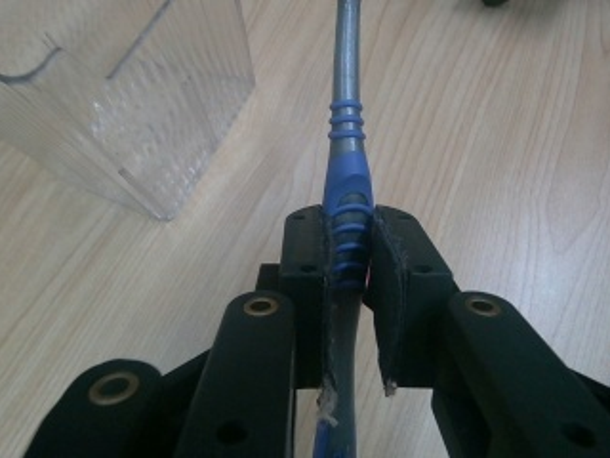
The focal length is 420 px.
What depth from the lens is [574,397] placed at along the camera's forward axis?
5.2 centimetres

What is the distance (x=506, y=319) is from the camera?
0.068 metres

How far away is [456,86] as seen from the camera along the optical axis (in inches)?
8.94

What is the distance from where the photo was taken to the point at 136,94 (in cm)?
15.1

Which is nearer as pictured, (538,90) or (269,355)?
(269,355)

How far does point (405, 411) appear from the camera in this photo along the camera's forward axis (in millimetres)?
167

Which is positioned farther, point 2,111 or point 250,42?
point 250,42

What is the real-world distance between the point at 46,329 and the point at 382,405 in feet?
0.514

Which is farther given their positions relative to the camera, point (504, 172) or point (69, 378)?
point (504, 172)

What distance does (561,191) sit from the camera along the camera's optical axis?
0.198 m

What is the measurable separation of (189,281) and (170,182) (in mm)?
47

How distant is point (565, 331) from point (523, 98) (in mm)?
123

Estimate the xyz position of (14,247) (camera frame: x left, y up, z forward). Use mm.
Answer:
(149, -9, 212)

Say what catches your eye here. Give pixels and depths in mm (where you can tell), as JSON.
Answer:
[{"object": "pen", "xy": [344, 163], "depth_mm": 105}, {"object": "clear box", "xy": [105, 86]}]

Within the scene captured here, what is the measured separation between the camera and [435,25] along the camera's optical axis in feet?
0.807

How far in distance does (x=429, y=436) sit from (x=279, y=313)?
0.125 m

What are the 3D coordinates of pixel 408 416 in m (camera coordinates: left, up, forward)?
(-0.042, -0.076, 0.166)

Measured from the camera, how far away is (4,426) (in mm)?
179
